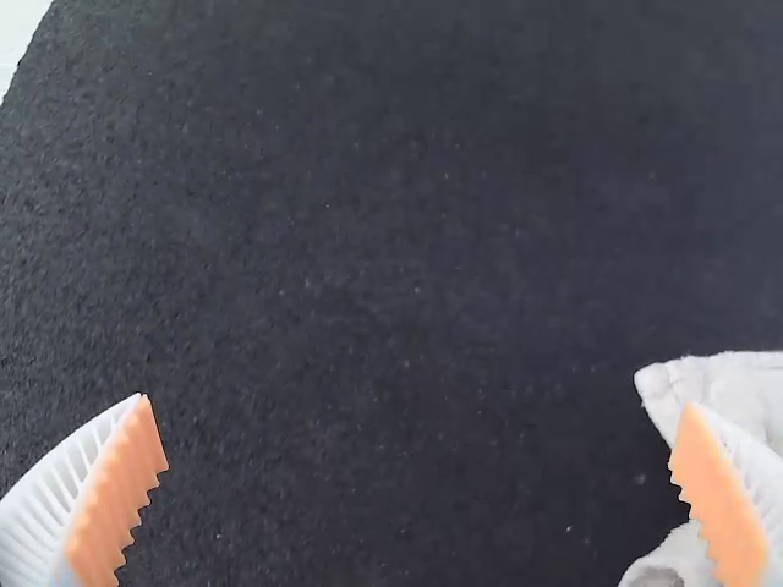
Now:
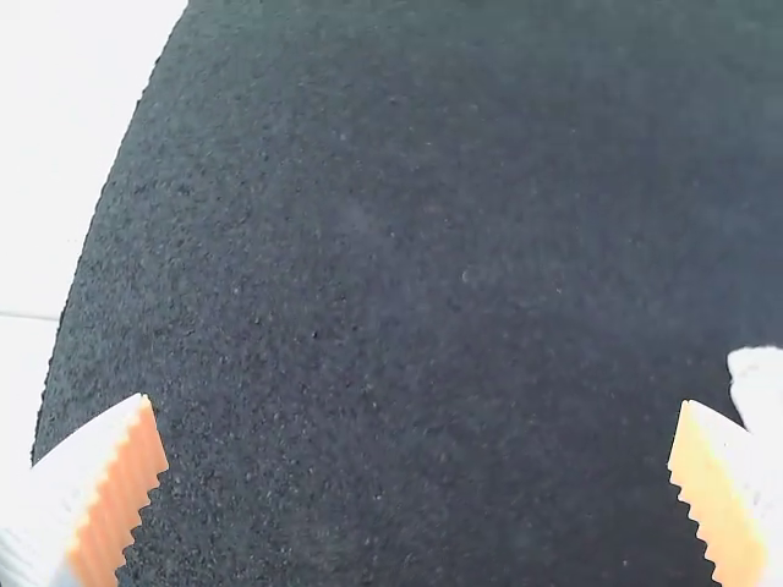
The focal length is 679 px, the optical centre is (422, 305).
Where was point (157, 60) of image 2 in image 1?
[19, 62]
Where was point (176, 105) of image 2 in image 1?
[28, 110]
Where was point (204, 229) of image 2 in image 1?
[44, 246]
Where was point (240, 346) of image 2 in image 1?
[76, 374]
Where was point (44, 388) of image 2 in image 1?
out of view
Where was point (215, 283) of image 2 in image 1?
[54, 304]
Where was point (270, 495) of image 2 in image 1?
hidden
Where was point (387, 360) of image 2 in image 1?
[221, 384]
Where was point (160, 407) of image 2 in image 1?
[7, 444]
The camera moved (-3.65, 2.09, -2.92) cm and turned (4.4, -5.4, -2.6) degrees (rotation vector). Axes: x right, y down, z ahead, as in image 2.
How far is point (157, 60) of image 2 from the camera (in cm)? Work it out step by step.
Match in image 1: (19, 62)
Lens distortion: too large to triangulate
Estimated depth: about 34.1 cm
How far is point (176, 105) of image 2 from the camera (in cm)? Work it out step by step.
Match in image 1: (28, 110)
Lens distortion: too large to triangulate
Estimated depth: about 32.0 cm
